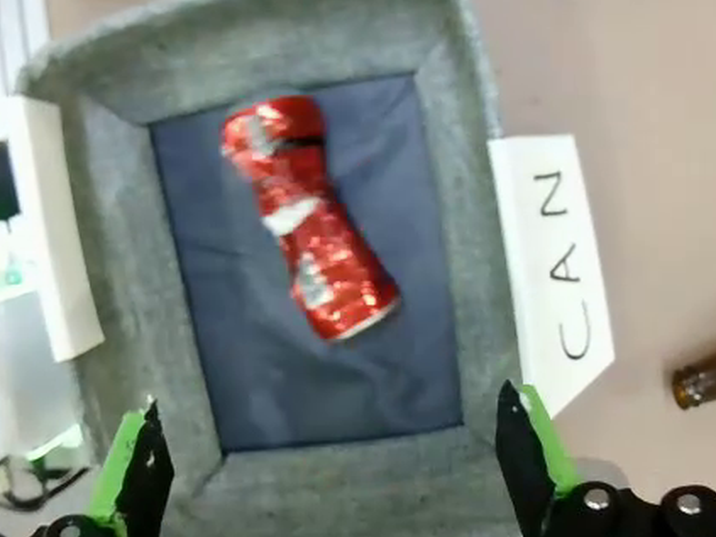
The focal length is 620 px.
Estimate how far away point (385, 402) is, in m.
0.37
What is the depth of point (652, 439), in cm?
35.0
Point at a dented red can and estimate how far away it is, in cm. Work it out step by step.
Location: (308, 239)
Edges: (259, 102), (359, 330)
Apparent span = sqrt((359 - 259)**2 + (330 - 102)**2) = 249 px
True span ~ 13.7 cm
Depth = focal length * true span / apparent span = 620 * 13.7 / 249 = 34.1 cm
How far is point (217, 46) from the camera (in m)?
0.32
